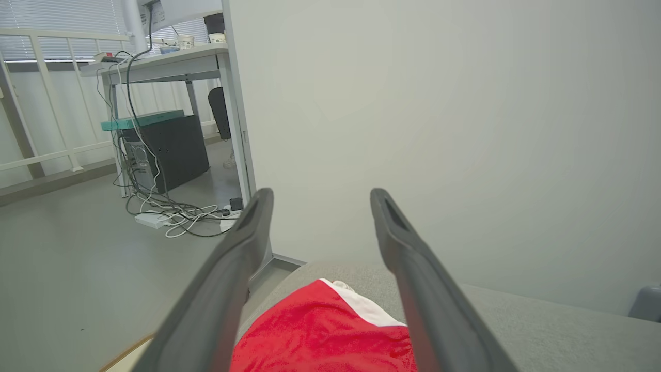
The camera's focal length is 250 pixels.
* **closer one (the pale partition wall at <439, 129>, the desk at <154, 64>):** The pale partition wall
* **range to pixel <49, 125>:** 76.1 inches
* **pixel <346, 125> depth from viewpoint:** 24.1 inches
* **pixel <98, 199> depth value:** 67.6 inches
